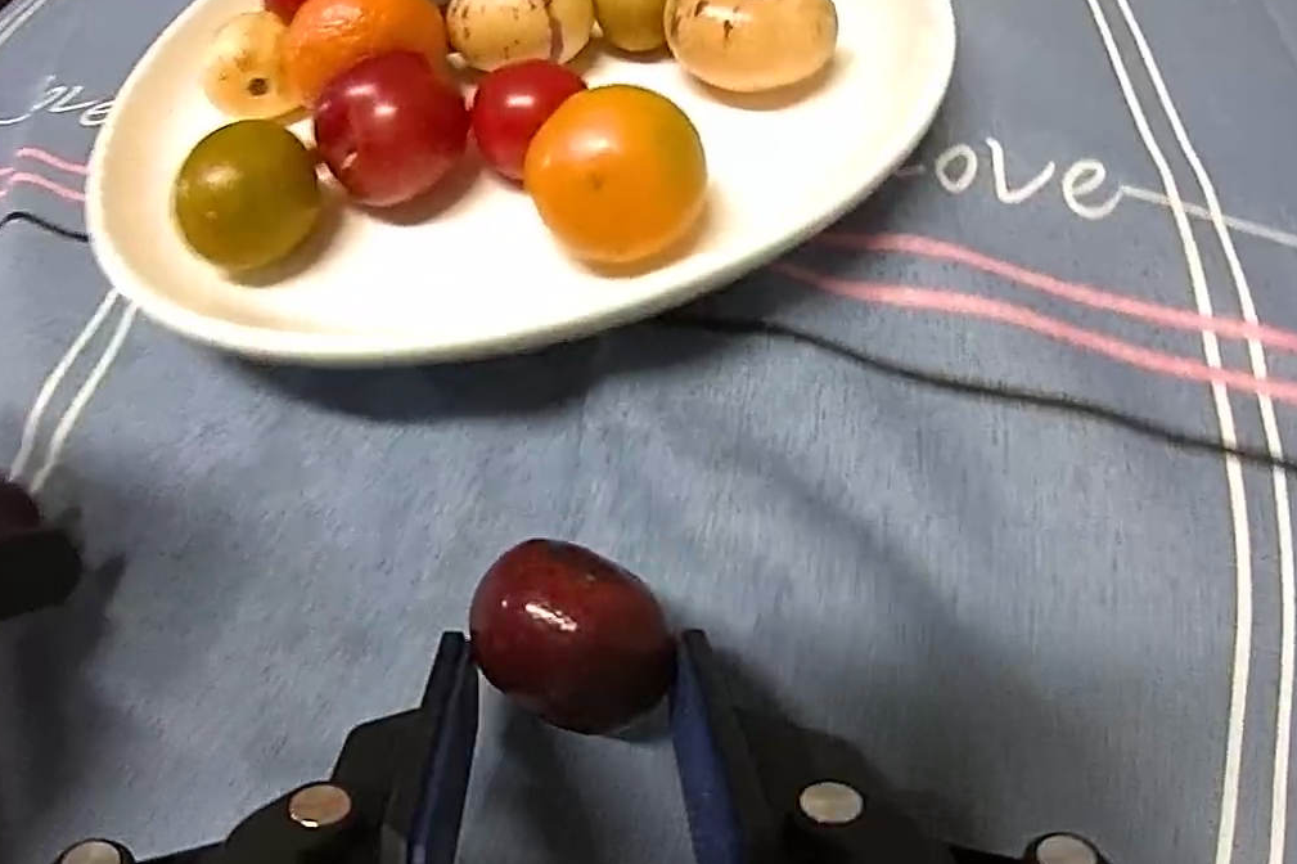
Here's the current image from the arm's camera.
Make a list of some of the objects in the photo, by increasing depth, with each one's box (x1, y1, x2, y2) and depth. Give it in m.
1. orange fruit: [523, 85, 707, 266]; 0.150 m
2. green tomato: [172, 121, 324, 273]; 0.167 m
3. red cherry tomato: [314, 50, 468, 207]; 0.168 m
4. red cherry tomato: [470, 59, 586, 181]; 0.170 m

